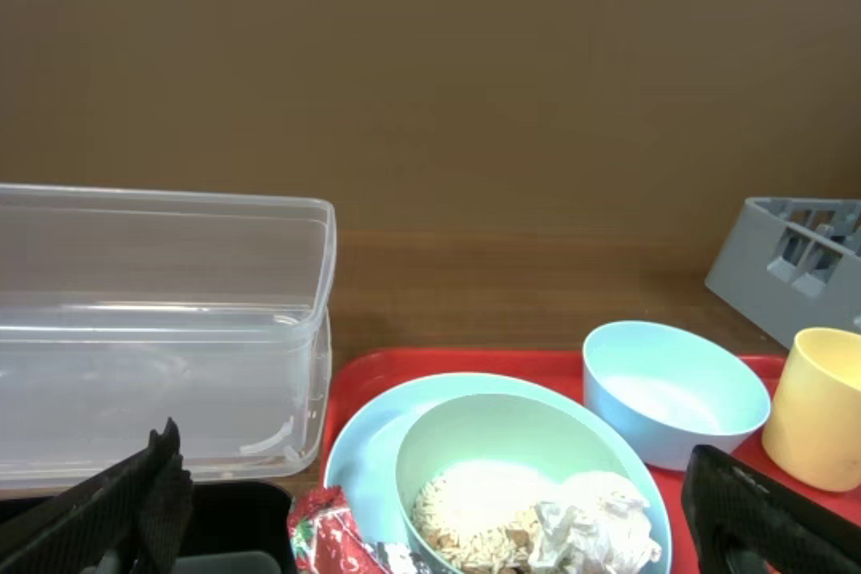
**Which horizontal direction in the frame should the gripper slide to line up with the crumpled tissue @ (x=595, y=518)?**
Right

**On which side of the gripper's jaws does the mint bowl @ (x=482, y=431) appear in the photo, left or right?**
Right

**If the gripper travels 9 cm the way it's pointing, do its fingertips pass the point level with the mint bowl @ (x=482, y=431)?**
No

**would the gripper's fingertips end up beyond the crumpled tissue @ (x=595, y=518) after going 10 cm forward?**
Yes

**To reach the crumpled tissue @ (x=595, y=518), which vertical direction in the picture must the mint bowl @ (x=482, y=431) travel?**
Down

